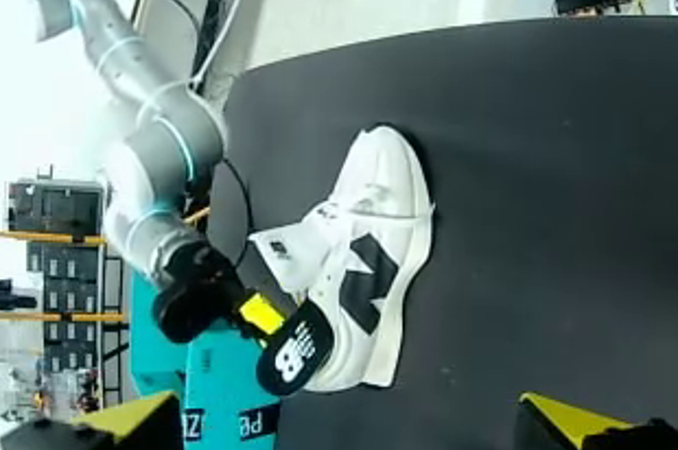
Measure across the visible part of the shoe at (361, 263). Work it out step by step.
Actual size ~ 15.1 cm
Edges: (287, 291), (431, 238)
Size in pixels = sqrt((431 - 287)**2 + (291 - 238)**2) = 153 px
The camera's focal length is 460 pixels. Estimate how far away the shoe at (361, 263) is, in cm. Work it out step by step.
Depth = focal length * actual size / size in pixels = 460 * 15.1 / 153 = 45.4 cm
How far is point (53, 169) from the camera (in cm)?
271.2
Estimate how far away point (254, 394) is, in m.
0.653
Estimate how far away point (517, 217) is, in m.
0.383
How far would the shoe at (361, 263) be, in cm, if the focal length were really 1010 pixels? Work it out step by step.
Depth = focal length * actual size / size in pixels = 1010 * 15.1 / 153 = 99.7 cm
